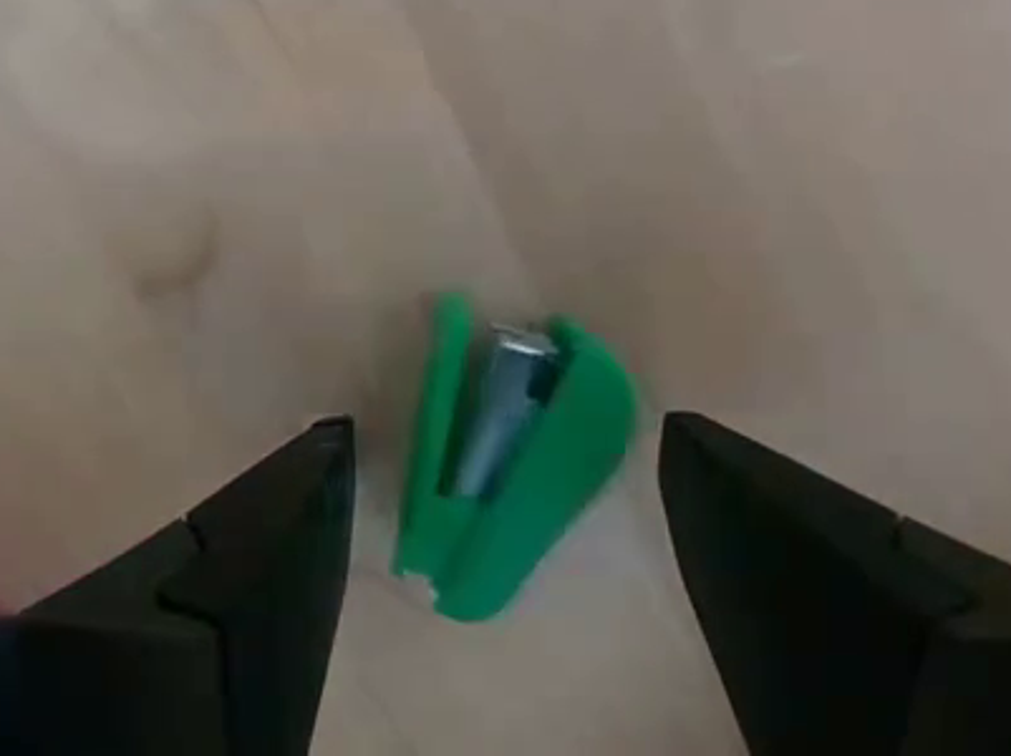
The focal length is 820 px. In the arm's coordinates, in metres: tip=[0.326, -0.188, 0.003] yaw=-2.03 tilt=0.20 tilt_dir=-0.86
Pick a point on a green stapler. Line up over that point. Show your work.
Green stapler: pixel (500, 454)
Going straight down, the gripper lands at: (506, 446)
Offset right in the picture ≈ -0.003 m
Offset up in the picture ≈ 0.002 m
Picture right, in the arm's axes = (cos(yaw), sin(yaw)) = (cos(-2.03), sin(-2.03)) = (-0.443, -0.896)
Picture up, in the arm's axes = (-sin(yaw), cos(yaw)) = (0.896, -0.443)
Move = offset right × picture right + offset up × picture up = -0.003 × (-0.443, -0.896) + 0.002 × (0.896, -0.443) = (0.003, 0.002) m
Goal = tip + move = (0.326, -0.188) + (0.003, 0.002) = (0.329, -0.186) m
Length of the move = √(0.003² + 0.002²) = 0.004 m
Lined up before moving (within 0.02 m)? 0.004 < 0.02, so yes
